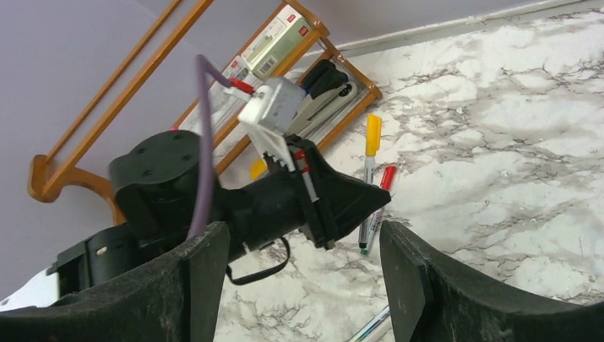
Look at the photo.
the spot at pixel x=126, y=110 observed depth	79.8 cm
range to the spot at pixel x=579, y=35	47.0 cm
range the spot at pixel x=336, y=299 to the spot at pixel x=472, y=326	49.6 cm
the spot at pixel x=2, y=33 vs the spot at pixel x=354, y=295 nearer	the spot at pixel x=354, y=295
the spot at pixel x=472, y=326 z-depth	6.0 cm
